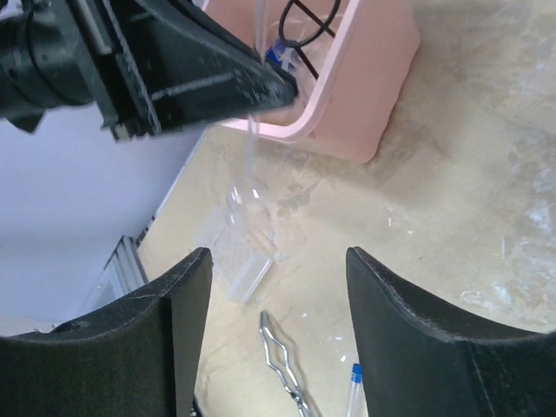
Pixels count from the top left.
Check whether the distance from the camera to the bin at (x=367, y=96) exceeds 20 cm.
yes
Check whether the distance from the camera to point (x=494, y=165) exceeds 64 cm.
no
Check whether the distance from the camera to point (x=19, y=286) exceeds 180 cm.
no
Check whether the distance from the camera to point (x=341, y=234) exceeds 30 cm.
yes
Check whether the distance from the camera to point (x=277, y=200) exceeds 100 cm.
no
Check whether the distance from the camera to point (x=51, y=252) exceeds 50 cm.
yes
